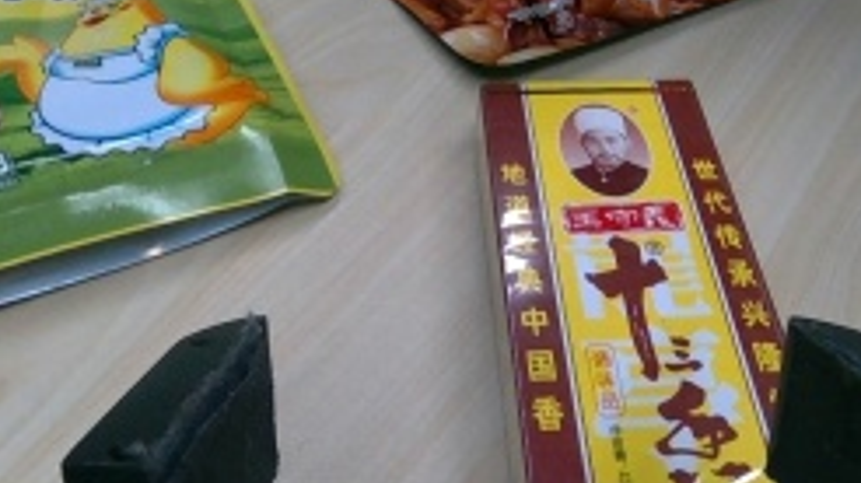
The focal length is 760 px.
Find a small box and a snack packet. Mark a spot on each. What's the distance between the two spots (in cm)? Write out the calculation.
Small box: at (642, 348), depth ≈ 15.6 cm
Snack packet: at (12, 99), depth ≈ 19.2 cm
Difference in the image plane ≈ 16.4 cm
Depth difference = 19.2 - 15.6 = 3.6 cm
Straight-line distance = sqrt(difference in the image plane^2 + depth difference^2) = sqrt(16.4^2 + 3.6^2) = 16.8 cm
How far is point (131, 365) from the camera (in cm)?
17.6
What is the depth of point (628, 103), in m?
0.199
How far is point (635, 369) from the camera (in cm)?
15.3
